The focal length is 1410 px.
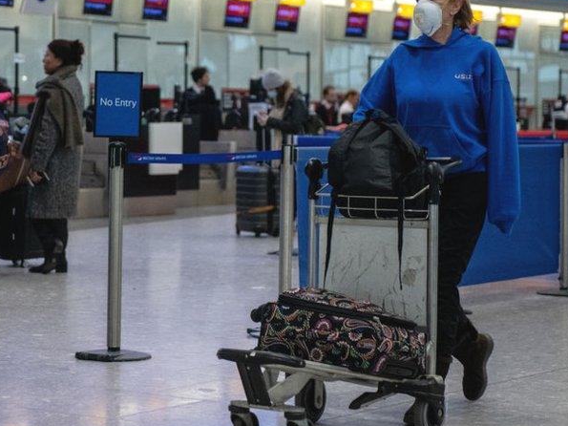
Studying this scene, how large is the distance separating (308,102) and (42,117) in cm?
1484

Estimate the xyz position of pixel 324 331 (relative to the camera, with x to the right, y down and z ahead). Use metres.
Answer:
(0.14, 0.43, 5.08)

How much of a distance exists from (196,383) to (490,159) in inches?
67.3

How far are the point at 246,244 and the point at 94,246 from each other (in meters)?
1.62

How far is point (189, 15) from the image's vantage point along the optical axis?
83.1 feet

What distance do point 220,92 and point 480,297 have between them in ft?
53.0

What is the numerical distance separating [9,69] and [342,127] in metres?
6.74

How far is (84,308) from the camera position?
351 inches

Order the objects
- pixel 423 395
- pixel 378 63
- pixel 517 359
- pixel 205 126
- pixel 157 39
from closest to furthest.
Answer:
1. pixel 423 395
2. pixel 517 359
3. pixel 205 126
4. pixel 157 39
5. pixel 378 63

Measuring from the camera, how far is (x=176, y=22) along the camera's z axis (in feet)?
82.4

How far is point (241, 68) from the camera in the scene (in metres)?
26.7

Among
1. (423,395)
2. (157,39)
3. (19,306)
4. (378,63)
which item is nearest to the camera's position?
(423,395)

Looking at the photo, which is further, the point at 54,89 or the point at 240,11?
the point at 240,11

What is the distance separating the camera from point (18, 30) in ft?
67.9

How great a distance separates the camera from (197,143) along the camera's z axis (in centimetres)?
1790

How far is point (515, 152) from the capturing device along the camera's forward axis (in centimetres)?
568

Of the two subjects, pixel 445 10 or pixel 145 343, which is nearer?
pixel 445 10

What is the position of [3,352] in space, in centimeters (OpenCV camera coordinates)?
(-143, 71, 716)

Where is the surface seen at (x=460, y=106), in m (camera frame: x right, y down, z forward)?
(0.70, -0.42, 5.60)

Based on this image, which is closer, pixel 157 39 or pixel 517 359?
pixel 517 359

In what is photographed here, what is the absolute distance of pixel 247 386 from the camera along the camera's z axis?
5.04m

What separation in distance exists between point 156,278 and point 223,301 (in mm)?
1392

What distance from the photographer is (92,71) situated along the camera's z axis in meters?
23.3
